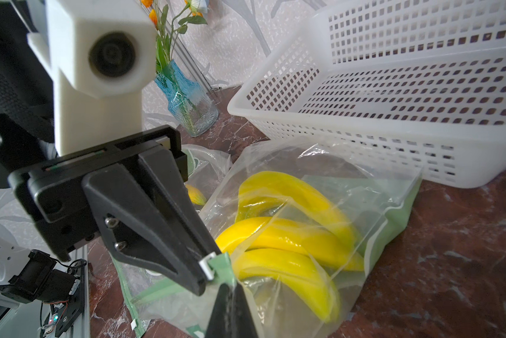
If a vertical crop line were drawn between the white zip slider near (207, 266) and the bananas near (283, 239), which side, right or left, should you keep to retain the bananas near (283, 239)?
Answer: Right.
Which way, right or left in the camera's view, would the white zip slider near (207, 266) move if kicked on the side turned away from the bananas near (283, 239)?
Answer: Right.
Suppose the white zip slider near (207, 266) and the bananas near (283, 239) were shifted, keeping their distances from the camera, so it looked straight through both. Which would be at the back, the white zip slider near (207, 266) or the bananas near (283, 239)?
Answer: The bananas.
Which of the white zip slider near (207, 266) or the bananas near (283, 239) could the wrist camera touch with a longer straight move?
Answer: The bananas.
